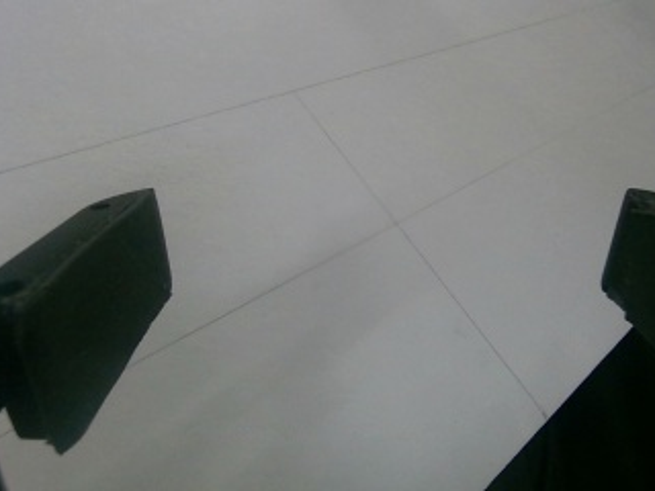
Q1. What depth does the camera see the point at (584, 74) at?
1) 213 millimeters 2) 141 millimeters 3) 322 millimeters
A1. 3)

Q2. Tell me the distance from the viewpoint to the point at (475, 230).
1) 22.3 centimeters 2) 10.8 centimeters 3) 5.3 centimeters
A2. 1)

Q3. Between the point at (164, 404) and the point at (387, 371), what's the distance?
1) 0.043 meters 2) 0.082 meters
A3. 2)

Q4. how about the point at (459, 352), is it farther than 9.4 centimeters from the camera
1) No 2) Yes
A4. 2)

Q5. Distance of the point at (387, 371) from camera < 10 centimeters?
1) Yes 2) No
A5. 2)

